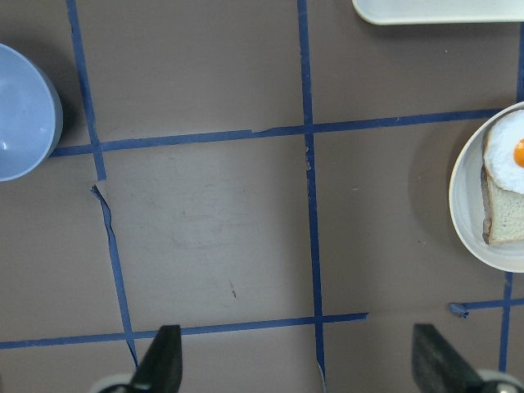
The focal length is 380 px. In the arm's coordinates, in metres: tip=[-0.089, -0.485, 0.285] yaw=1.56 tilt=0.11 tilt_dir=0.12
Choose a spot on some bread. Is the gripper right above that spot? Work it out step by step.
Bread: pixel (503, 205)
Going straight down, the gripper lands at: (271, 194)
Error right in the image: about 0.263 m
Error up in the image: about -0.012 m
Image right, in the arm's axes = (cos(yaw), sin(yaw)) = (cos(1.56), sin(1.56)) = (0.011, 1.000)
Image up, in the arm's axes = (-sin(yaw), cos(yaw)) = (-1.000, 0.011)
Move = error right * image right + error up * image up = 0.263 * (0.011, 1.000) + (-0.012) * (-1.000, 0.011) = (0.015, 0.263) m
New position = tip + move = (-0.089, -0.485) + (0.015, 0.263) = (-0.074, -0.222) m
Length of the move = sqrt(0.015^2 + 0.263^2) = 0.263 m
Lined up (within 0.02 m)? 0.263 >= 0.02, so no
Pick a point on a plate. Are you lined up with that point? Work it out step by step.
Plate: pixel (467, 206)
Going straight down, the gripper lands at: (271, 194)
Error right in the image: about 0.226 m
Error up in the image: about -0.016 m
Image right, in the arm's axes = (cos(yaw), sin(yaw)) = (cos(1.56), sin(1.56)) = (0.011, 1.000)
Image up, in the arm's axes = (-sin(yaw), cos(yaw)) = (-1.000, 0.011)
Move = error right * image right + error up * image up = 0.226 * (0.011, 1.000) + (-0.016) * (-1.000, 0.011) = (0.018, 0.226) m
New position = tip + move = (-0.089, -0.485) + (0.018, 0.226) = (-0.071, -0.259) m
Length of the move = sqrt(0.018^2 + 0.226^2) = 0.227 m
Lined up (within 0.02 m)? 0.227 >= 0.02, so no
